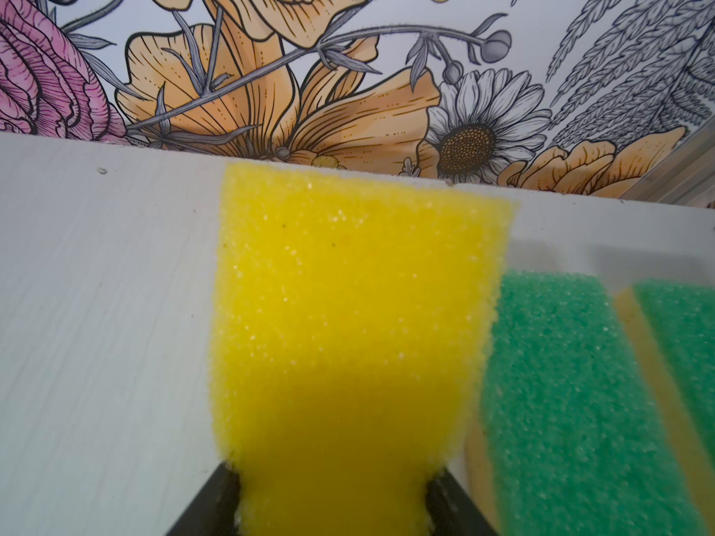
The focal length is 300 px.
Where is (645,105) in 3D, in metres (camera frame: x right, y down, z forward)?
(0.243, -0.129, 0.286)

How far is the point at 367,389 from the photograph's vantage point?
0.07m

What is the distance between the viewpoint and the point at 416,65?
24.8 cm

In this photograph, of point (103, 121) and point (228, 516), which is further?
point (103, 121)

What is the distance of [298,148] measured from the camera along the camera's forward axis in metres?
0.29

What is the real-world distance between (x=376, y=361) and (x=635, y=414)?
11.3cm

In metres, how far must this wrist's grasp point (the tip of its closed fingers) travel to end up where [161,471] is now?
0.07

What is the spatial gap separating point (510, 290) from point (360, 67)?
7.90 inches

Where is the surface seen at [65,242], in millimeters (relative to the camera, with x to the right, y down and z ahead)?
(-148, -12, 139)

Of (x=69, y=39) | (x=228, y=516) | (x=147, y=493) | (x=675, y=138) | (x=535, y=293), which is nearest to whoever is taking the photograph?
(x=228, y=516)

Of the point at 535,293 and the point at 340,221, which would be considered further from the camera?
the point at 535,293

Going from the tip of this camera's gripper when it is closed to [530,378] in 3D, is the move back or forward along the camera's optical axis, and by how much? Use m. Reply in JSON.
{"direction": "forward", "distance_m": 0.028}

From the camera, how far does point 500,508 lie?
0.10 metres

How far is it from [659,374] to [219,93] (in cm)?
32.6

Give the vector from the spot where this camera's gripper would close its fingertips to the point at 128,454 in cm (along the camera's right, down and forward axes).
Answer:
(-7.7, 1.0, 0.9)

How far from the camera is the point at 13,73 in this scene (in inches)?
9.16

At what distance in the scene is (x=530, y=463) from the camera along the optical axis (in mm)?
105

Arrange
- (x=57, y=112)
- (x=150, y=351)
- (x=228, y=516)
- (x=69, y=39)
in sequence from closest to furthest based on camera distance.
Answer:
(x=228, y=516) → (x=150, y=351) → (x=69, y=39) → (x=57, y=112)

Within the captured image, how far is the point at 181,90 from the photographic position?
0.810 feet

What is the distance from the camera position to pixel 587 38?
0.803 ft

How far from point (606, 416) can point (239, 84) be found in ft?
0.98

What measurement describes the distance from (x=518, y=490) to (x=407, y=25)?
0.26m

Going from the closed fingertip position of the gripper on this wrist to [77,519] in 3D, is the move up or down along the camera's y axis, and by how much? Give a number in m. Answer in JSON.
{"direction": "down", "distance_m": 0.025}

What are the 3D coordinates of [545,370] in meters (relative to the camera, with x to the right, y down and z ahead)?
(0.072, 0.037, 0.122)

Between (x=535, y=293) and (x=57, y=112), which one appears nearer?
(x=535, y=293)

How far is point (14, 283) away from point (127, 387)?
0.08 meters

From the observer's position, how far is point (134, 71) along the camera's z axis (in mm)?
234
